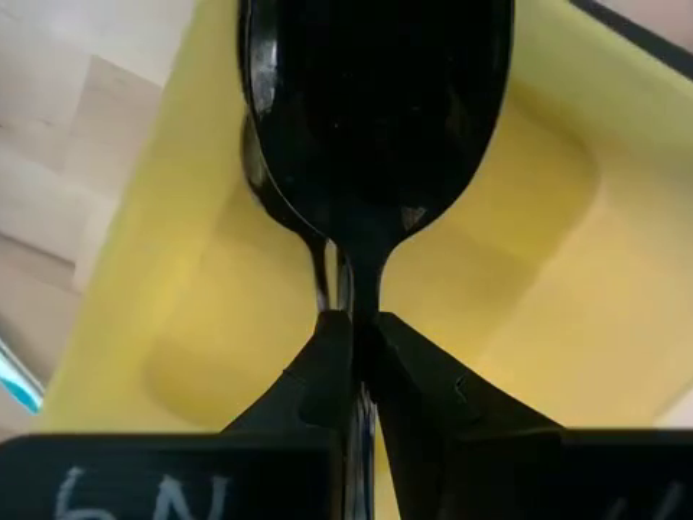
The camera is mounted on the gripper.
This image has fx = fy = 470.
(1) Estimate depth: the dark spoon at [364, 130].
Solution: About 3.3 in.
(2) From the camera's point of view, which is nearer: point [485, 49] or point [87, 36]?
Solution: Point [485, 49] is nearer.
(3) Point [85, 247] — depth?
Solution: The depth is 6.9 in.
(4) I'm checking: point [52, 64] further than 2.6 in from the camera?
Solution: Yes
(5) Work out how far point [272, 364] is from the camera's viewpoint.
Solution: Roughly 7.3 in from the viewpoint.
(6) How far from the camera would you say point [227, 201] is?
Solution: Maybe 6.6 in.
(7) How far away does point [653, 113] sit from the point where this was shot?
Solution: 5.9 in from the camera.
(8) Could you tell me how far apart the dark spoon at [364, 130] and point [272, 364] really are?
Solution: About 4.9 in apart.
